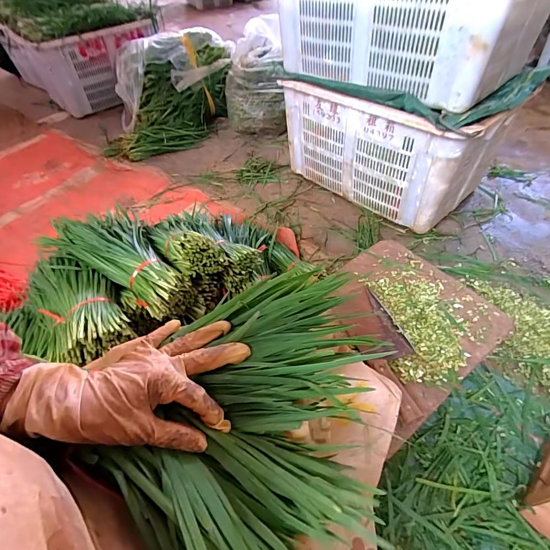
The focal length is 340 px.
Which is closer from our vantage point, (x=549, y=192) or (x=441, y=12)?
(x=441, y=12)

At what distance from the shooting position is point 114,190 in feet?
4.40

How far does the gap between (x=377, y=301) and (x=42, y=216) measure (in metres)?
1.25

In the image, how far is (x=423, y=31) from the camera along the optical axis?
2.630 ft

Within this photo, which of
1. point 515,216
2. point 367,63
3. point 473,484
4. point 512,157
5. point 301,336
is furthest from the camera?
point 512,157

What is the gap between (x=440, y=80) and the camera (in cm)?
80.7

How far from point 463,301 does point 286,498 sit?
0.61m

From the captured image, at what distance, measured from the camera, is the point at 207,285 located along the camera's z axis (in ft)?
2.37

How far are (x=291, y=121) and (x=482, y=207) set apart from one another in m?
0.73

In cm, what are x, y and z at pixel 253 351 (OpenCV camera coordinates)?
(-2.3, 7.9, 34.8)

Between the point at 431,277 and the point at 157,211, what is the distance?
96.0 cm

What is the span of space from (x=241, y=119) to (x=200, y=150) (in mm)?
240

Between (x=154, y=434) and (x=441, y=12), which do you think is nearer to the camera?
(x=154, y=434)

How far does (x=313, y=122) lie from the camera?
1119 mm

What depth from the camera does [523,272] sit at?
98.2cm

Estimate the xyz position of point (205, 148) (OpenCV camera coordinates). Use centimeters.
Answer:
(-33.0, -59.6, 158.9)

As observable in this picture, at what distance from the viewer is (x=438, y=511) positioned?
0.60 m

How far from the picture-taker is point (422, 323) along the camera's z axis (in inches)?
26.67

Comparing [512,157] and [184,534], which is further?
[512,157]

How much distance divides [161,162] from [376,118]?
979 millimetres

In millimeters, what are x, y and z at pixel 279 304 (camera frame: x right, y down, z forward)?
(5, 32, 369)

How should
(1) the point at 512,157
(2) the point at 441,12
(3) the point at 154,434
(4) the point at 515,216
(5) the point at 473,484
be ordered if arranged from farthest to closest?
(1) the point at 512,157 > (4) the point at 515,216 > (2) the point at 441,12 > (5) the point at 473,484 > (3) the point at 154,434

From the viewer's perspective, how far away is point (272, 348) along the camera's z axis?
34.9 cm
